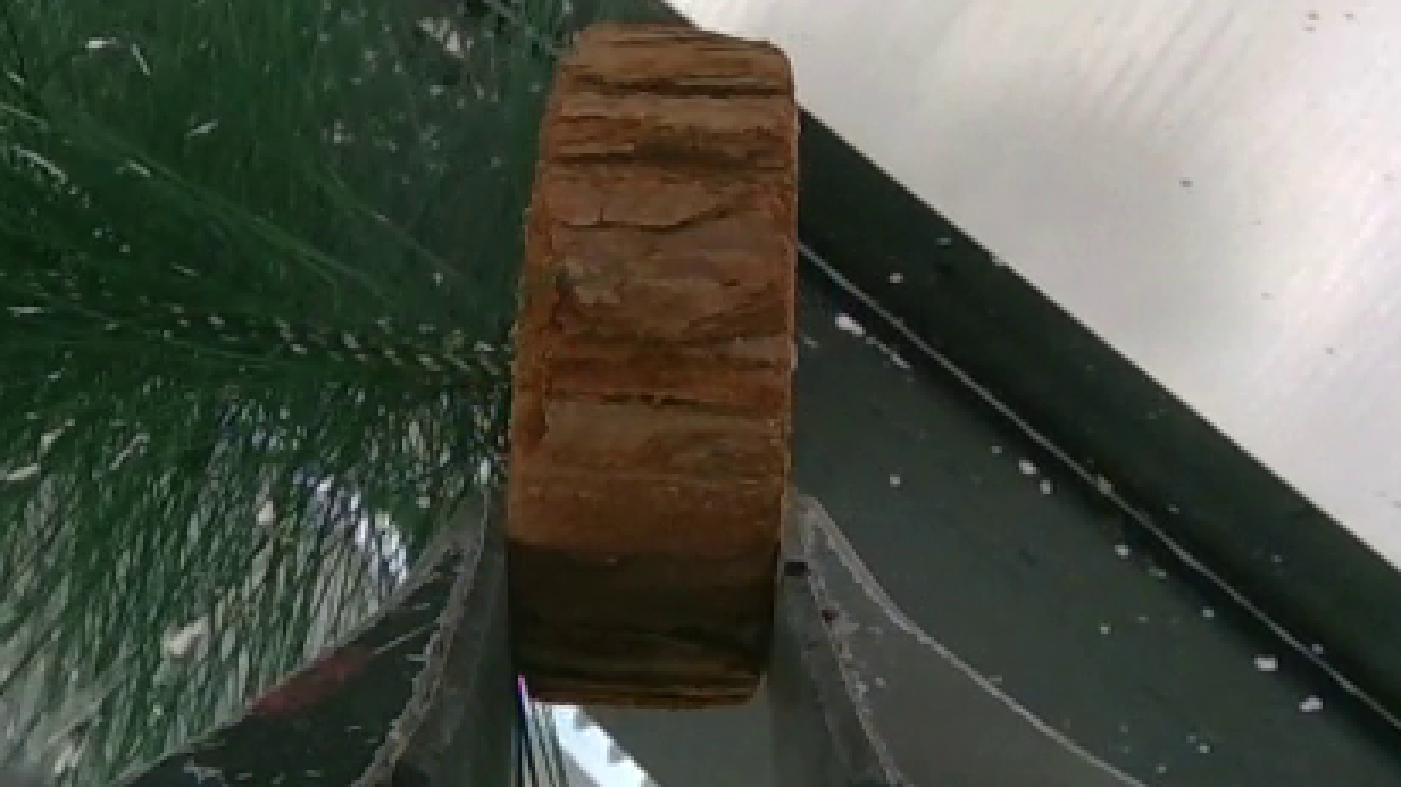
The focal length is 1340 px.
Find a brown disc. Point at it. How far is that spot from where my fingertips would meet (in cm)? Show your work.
Where the fingertips would meet: pixel (654, 523), depth ≈ 14.9 cm
Brown disc: pixel (656, 345), depth ≈ 12.3 cm
Forward = object depth − fingertip depth = 12.3 − 14.9 = -2.6 cm
Right of the fingertips ≈ 0.1 cm
Down from the fingertips ≈ -2.0 cm
Distance = √(forward² + right² + down²) = √((-2.6)² + 0.1² + (-2.0)²) = 3.3 cm
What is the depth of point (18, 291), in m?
0.157
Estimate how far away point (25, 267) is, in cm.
15.7
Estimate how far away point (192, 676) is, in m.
0.163
